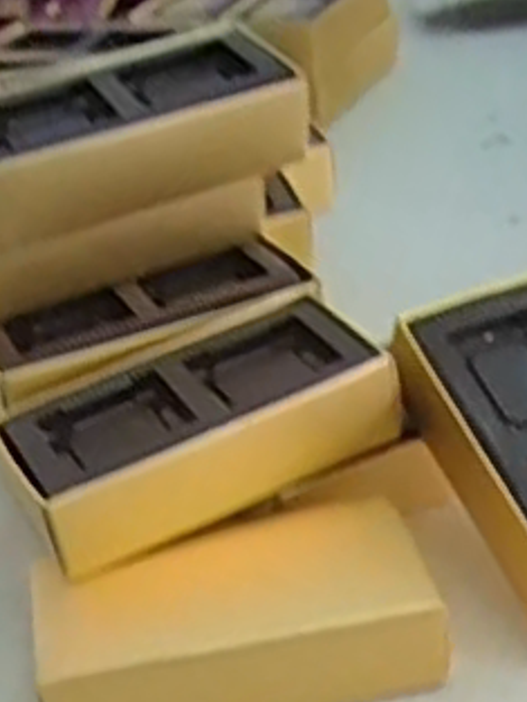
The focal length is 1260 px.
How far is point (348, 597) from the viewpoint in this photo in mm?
358

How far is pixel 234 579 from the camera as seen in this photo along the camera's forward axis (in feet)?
1.207

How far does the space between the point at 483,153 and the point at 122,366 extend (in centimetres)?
33.0

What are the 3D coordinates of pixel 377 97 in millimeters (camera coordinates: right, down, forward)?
(63, -141, 730)

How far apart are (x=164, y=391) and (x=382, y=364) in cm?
6.8

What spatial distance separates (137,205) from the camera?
427mm

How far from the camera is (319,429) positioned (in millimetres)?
383

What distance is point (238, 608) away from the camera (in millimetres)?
357

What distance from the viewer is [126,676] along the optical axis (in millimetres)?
338

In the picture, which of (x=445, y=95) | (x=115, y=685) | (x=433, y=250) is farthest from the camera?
(x=445, y=95)

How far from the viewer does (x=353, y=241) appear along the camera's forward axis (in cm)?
64.2

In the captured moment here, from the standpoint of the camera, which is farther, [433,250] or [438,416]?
[433,250]

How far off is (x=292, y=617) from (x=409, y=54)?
1.803 ft

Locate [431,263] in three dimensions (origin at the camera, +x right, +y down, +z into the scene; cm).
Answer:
(8.1, -4.2, 62.6)

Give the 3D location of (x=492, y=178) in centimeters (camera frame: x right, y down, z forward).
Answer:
(11.4, -8.5, 65.0)

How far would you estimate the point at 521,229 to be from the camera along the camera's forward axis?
607 mm

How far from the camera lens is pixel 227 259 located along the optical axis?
18.21 inches

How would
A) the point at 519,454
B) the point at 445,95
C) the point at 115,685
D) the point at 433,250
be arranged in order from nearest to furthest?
1. the point at 115,685
2. the point at 519,454
3. the point at 433,250
4. the point at 445,95

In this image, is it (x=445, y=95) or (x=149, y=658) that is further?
(x=445, y=95)

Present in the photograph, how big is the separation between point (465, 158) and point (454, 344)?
0.295 m

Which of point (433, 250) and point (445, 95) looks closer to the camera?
point (433, 250)

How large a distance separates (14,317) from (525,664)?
0.207 m

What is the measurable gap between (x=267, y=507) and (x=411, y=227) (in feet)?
0.926
